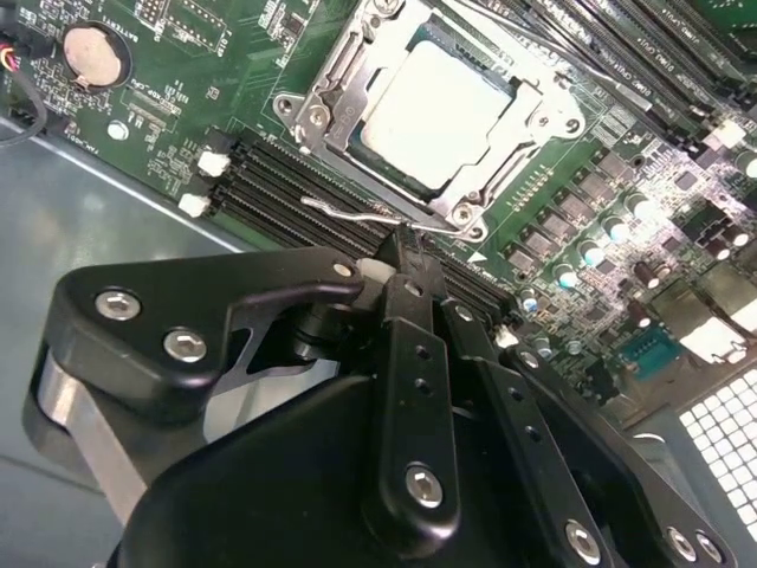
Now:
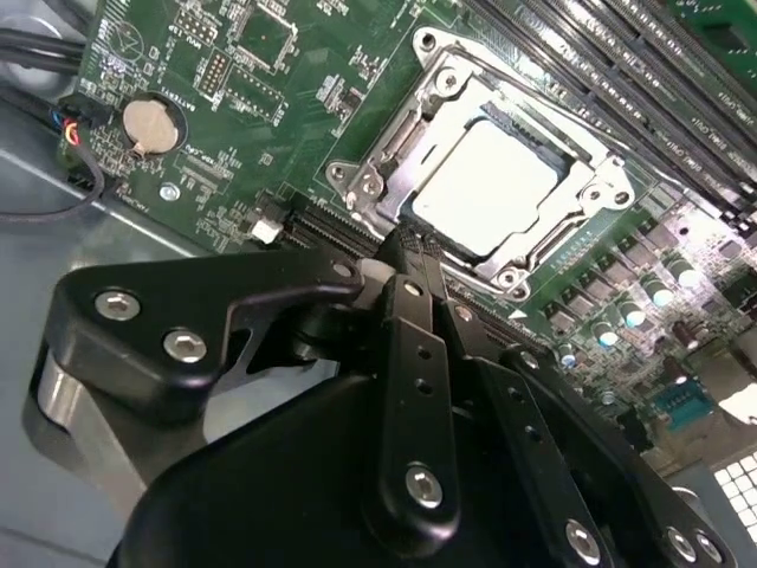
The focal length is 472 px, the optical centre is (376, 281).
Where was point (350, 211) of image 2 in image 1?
[299, 145]
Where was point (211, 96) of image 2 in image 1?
[153, 25]
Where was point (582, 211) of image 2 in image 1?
[533, 140]
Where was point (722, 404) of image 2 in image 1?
[684, 341]
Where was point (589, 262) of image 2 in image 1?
[545, 197]
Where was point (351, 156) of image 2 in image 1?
[298, 87]
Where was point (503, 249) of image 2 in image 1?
[455, 182]
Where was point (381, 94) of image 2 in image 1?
[323, 18]
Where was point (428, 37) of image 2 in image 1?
out of view
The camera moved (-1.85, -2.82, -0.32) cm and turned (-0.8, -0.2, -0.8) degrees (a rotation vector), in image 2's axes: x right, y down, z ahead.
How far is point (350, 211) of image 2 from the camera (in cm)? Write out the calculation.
Same point in image 1: (299, 145)
Lens distortion: small
Without the rotation = (299, 145) rotated by (0.8, 0.2, 0.8) degrees = (302, 137)
Disparity in y = 137 - 211 = -74 px
Pixels from centre = 137 - 281 = -144 px
Depth = (focal length * move down - pixels from centre * move ahead) / disparity = (472 * (-2.82) - (-144) * (-0.32)) / (-74) = (-1331.04 - 46.08) / (-74) = -1377.12 / (-74) = 18.6 cm
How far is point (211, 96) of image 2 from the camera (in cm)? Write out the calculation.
Same point in image 1: (153, 25)
Lens distortion: small
Without the rotation = (153, 25) rotated by (0.8, 0.2, 0.8) degrees = (157, 14)
Disparity in y = 14 - 96 = -82 px
Pixels from centre = 14 - 281 = -267 px
Depth = (focal length * move down - pixels from centre * move ahead) / disparity = (472 * (-2.82) - (-267) * (-0.32)) / (-82) = (-1331.04 - 85.44) / (-82) = -1416.48 / (-82) = 17.3 cm
